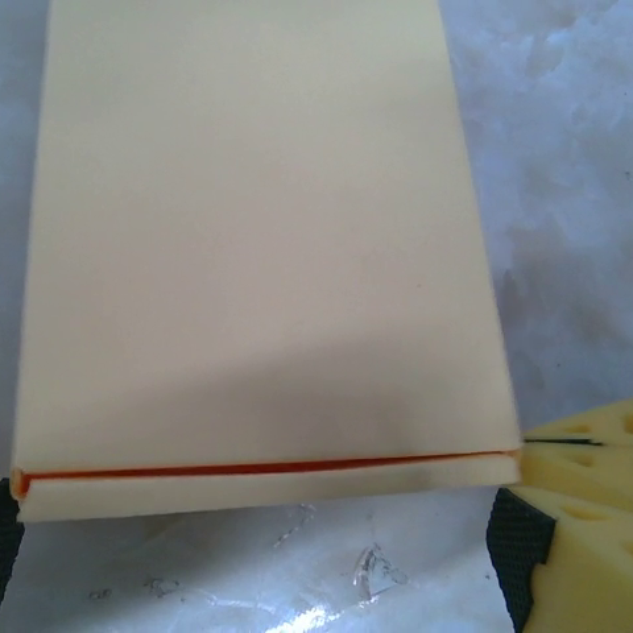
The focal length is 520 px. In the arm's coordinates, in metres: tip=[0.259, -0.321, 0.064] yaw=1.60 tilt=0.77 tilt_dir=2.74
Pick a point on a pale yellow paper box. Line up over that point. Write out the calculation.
Pale yellow paper box: pixel (261, 323)
Spot straight below the gripper: (255, 510)
Offset right in the image ≈ 0.002 m
Offset up in the image ≈ 0.035 m
Image right, in the arm's axes = (cos(yaw), sin(yaw)) = (cos(1.60), sin(1.60)) = (-0.029, 1.000)
Image up, in the arm's axes = (-sin(yaw), cos(yaw)) = (-1.000, -0.029)
Move = offset right × image right + offset up × image up = 0.002 × (-0.029, 1.000) + 0.035 × (-1.000, -0.029) = (-0.035, 0.001) m
Goal = tip + move = (0.259, -0.321) + (-0.035, 0.001) = (0.224, -0.320) m
Length of the move = √((-0.035)² + 0.001²) = 0.035 m
Lined up already (within 0.02 m)? 0.035 ≥ 0.02, so no
